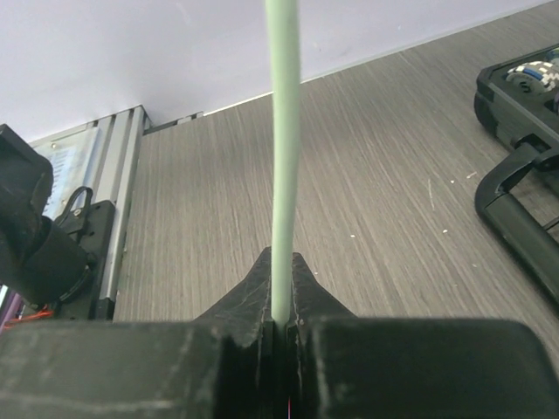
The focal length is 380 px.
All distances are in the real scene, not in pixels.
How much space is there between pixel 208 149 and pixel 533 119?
0.33m

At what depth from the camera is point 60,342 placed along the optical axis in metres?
0.03

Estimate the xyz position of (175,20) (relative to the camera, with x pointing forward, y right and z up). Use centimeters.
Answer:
(50.8, -13.8, 25.2)

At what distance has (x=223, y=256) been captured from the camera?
340 millimetres

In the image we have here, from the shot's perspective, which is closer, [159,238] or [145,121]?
[159,238]

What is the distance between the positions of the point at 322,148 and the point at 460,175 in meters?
0.14

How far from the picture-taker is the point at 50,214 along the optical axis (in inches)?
17.65

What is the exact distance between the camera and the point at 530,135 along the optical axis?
275 millimetres

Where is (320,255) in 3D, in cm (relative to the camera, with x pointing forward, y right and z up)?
(31.3, 3.4, -3.8)

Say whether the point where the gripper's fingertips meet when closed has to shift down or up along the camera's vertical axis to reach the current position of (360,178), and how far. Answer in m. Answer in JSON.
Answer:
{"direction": "up", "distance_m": 0.049}

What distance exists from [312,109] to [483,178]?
8.48 inches

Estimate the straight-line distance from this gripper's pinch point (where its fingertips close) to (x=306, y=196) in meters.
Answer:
0.22

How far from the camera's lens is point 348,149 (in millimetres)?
392

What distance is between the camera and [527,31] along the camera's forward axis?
1.478ft

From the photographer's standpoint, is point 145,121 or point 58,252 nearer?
point 58,252

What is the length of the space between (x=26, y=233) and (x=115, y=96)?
1.150 feet

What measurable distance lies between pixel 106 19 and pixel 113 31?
16 millimetres

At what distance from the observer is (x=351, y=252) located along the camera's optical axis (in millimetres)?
307

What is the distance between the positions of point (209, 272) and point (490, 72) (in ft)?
1.01

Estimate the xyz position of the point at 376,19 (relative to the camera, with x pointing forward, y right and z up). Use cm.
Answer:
(54.8, 14.2, 27.7)

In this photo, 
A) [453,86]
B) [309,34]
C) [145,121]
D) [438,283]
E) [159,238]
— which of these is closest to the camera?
[438,283]

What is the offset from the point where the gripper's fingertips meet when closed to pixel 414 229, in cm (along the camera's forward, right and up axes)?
(15.6, 10.9, 0.4)

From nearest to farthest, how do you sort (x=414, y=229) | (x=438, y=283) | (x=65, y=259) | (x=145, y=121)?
(x=438, y=283) < (x=414, y=229) < (x=65, y=259) < (x=145, y=121)

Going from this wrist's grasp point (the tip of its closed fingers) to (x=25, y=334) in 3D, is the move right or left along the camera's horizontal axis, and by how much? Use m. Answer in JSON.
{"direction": "left", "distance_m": 0.024}

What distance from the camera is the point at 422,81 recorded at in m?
0.44

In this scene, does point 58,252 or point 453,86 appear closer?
point 58,252

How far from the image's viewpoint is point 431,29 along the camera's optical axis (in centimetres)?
56.7
